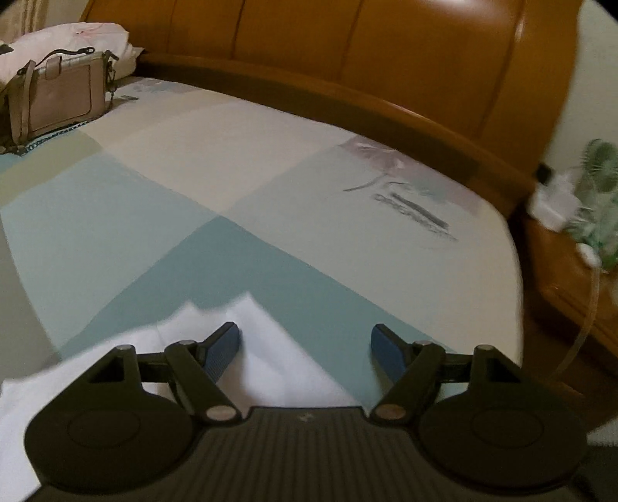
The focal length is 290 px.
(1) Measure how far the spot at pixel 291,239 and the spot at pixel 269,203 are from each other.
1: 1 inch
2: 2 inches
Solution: 2
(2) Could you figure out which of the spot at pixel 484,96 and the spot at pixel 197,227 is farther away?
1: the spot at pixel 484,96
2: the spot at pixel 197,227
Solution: 1
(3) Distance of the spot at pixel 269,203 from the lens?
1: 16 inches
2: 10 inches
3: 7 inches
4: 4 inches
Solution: 2
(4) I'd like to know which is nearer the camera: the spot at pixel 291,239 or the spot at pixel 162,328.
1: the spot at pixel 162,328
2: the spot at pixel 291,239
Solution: 1
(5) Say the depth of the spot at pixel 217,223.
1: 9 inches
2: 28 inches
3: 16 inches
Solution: 1
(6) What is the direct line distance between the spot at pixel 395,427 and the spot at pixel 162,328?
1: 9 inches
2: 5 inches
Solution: 2
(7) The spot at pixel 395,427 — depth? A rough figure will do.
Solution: 2 inches.
